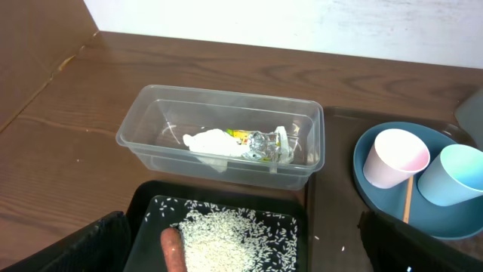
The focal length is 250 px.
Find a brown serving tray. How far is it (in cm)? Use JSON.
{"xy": [336, 205], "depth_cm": 40.3}
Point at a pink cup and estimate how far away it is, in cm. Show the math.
Pixel: (398, 158)
Edges: (379, 133), (405, 178)
Size in the image = √((405 - 379)² + (178 - 133)²) = 52 px
True size ≈ 7.4 cm
Distance = focal length × true size / size in the image = 250 × 7.4 / 52 = 35.6 cm
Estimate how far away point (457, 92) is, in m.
0.544
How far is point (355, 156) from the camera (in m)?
0.412
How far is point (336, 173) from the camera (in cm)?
43.6
